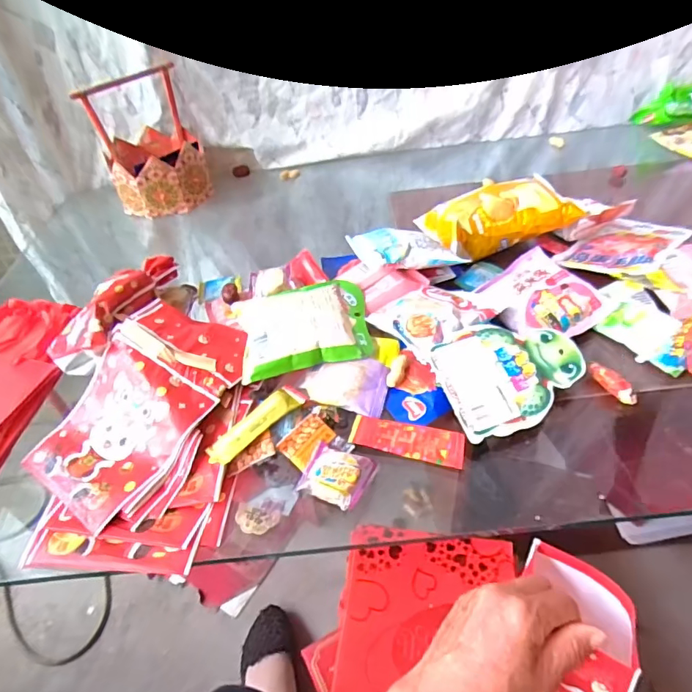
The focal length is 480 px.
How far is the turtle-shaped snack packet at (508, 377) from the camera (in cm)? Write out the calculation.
Edge pixels: (449, 404), (573, 341)
Real size ≈ 13.9 cm
Size in pixels = sqrt((573 - 449)^2 + (404 - 341)^2) = 139 px
Depth = focal length * real size / size in pixels = 480 * 13.9 / 139 = 48.0 cm
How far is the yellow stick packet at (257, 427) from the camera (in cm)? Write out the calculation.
Edge pixels: (211, 463), (299, 392)
Real size ≈ 11.3 cm
Size in pixels = sqrt((299 - 211)^2 + (463 - 392)^2) = 113 px
Depth = focal length * real size / size in pixels = 480 * 11.3 / 113 = 48.0 cm
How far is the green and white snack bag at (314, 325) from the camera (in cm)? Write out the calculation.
Edge pixels: (242, 368), (373, 339)
Real size ≈ 15.4 cm
Size in pixels = sqrt((373 - 242)^2 + (368 - 339)^2) = 134 px
Depth = focal length * real size / size in pixels = 480 * 15.4 / 134 = 55.2 cm
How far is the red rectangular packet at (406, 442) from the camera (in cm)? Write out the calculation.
Edge pixels: (351, 429), (464, 452)
Real size ≈ 11.0 cm
Size in pixels = sqrt((464 - 351)^2 + (452 - 429)^2) = 115 px
Depth = focal length * real size / size in pixels = 480 * 11.0 / 115 = 45.9 cm
